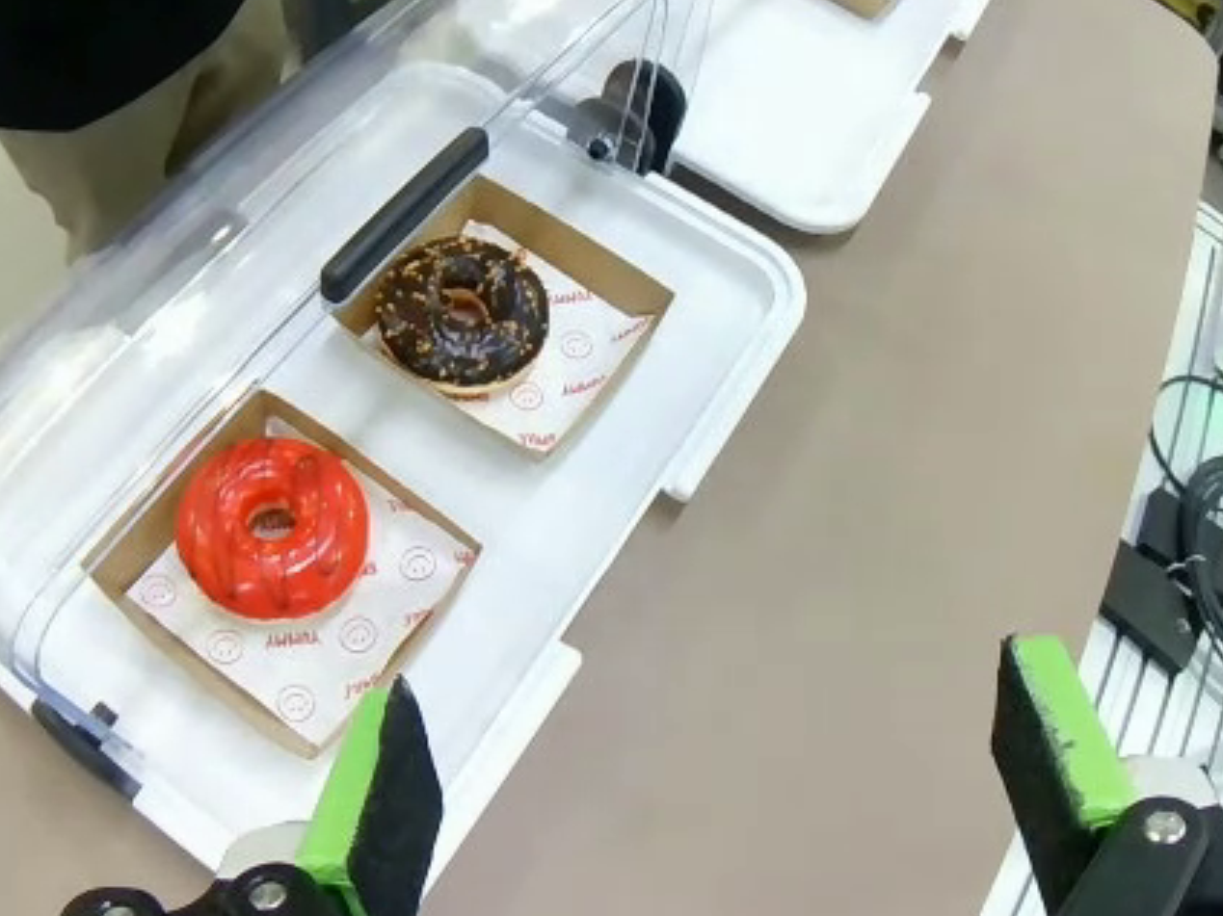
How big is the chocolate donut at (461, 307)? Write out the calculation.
Real size ≈ 9.2 cm
Edge pixels: (377, 313), (547, 313)
Apparent size = 547 - 377 = 170 px
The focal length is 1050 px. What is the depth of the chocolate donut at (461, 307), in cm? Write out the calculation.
Depth = focal length × real size / apparent size = 1050 × 9.2 / 170 = 56.8 cm
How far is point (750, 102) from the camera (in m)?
0.708
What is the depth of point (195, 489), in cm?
46.7
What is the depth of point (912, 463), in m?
0.593
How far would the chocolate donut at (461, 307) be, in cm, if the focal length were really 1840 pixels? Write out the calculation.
Depth = focal length × real size / apparent size = 1840 × 9.2 / 170 = 99.6 cm
